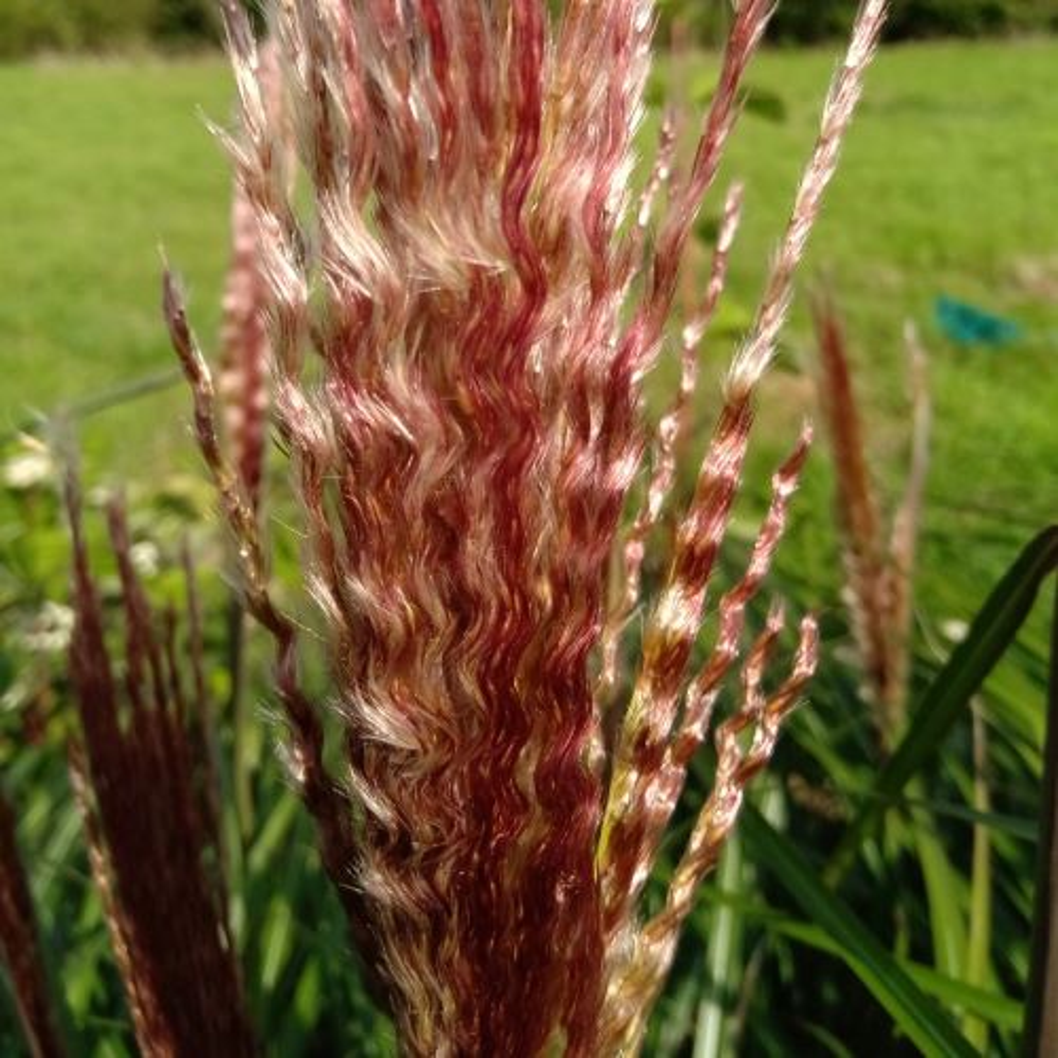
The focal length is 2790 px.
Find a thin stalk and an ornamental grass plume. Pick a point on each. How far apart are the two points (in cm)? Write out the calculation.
Thin stalk: at (240, 722), depth ≈ 119.5 cm
Ornamental grass plume: at (866, 521), depth ≈ 116.9 cm
Gap in the image plane ≈ 27.9 cm
Depth gap = 119.5 − 116.9 = 2.6 cm
Straight-line distance = √(gap in the image plane² + depth gap²) = √(27.9² + 2.6²) = 28.0 cm
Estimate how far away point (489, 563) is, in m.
0.732
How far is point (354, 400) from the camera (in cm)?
72.7
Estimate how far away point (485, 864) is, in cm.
75.4
